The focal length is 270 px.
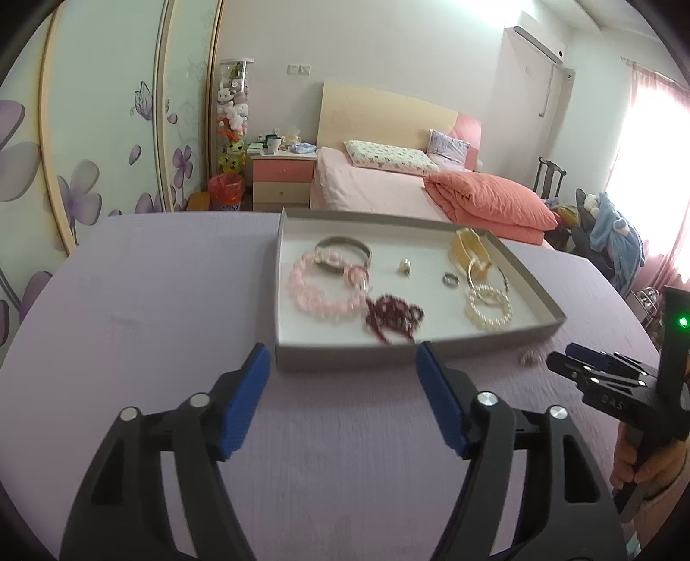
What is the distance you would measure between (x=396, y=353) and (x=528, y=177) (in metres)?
3.356

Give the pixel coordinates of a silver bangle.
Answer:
(345, 250)

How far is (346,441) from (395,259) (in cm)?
22.6

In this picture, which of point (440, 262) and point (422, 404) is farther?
point (440, 262)

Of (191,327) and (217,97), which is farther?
(217,97)

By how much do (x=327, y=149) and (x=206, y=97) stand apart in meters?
1.067

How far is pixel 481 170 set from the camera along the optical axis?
7.141 feet

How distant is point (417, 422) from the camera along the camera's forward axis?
17.0 centimetres

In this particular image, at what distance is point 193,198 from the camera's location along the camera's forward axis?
4.968ft

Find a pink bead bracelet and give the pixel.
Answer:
[321,296]

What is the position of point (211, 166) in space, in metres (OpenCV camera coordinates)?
(-1.084, -0.941, 1.820)

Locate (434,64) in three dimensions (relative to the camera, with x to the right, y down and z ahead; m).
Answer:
(0.763, -1.836, 1.584)

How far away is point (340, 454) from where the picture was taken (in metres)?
0.146

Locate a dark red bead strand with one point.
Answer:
[390,319]

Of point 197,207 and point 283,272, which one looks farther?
point 197,207

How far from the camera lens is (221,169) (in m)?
1.763

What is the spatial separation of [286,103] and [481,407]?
220.4 centimetres

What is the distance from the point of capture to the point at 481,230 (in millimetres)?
390

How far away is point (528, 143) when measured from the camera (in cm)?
213.2

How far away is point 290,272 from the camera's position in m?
0.267
